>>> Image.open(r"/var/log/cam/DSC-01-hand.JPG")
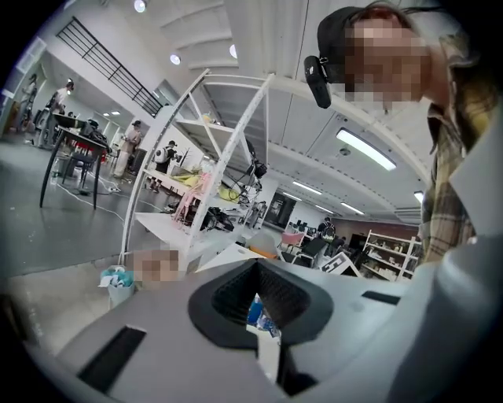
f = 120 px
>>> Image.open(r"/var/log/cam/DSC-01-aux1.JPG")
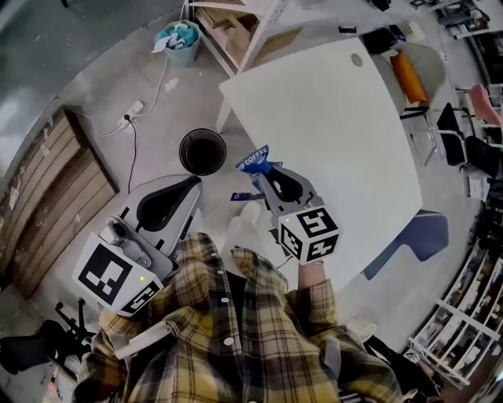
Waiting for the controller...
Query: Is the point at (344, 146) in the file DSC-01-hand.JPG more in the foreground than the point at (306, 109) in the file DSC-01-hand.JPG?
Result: No.
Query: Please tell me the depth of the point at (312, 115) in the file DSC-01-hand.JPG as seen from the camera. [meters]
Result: 1.70
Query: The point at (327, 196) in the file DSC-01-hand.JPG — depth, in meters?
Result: 4.53
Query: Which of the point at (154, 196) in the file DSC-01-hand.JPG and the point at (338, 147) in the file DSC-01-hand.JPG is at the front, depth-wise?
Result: point at (338, 147) in the file DSC-01-hand.JPG
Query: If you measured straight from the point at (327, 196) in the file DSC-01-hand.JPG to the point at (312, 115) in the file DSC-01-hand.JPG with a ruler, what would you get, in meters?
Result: 3.78
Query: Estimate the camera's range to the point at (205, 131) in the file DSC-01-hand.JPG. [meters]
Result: 0.76
